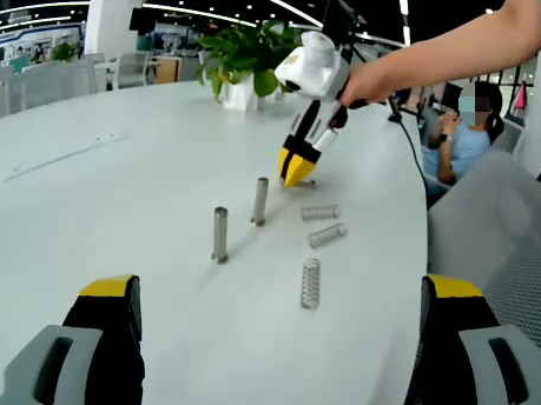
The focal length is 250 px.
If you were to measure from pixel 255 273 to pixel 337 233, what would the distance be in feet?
0.395

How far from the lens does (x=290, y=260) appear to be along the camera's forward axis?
253 mm

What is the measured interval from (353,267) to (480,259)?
0.160m

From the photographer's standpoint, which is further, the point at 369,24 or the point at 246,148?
the point at 369,24

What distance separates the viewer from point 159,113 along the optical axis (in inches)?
24.28

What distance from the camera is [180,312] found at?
181 millimetres

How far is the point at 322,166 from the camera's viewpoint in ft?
1.539

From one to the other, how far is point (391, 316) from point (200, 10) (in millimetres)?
7128

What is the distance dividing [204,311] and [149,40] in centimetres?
411.5

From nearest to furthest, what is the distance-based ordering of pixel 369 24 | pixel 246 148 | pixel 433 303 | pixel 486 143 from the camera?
pixel 433 303 → pixel 246 148 → pixel 486 143 → pixel 369 24

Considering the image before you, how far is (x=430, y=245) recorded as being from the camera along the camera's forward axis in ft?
1.053

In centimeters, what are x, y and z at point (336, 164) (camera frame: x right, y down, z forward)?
(13.4, -7.6, 48.9)

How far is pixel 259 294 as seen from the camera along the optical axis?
0.212 m

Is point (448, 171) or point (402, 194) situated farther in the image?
point (448, 171)

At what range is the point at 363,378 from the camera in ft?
0.485

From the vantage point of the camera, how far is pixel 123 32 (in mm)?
3864

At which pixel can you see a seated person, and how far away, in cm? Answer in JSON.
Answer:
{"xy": [454, 139], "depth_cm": 94.6}

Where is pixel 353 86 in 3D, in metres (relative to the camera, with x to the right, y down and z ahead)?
(0.105, -0.144, 0.278)
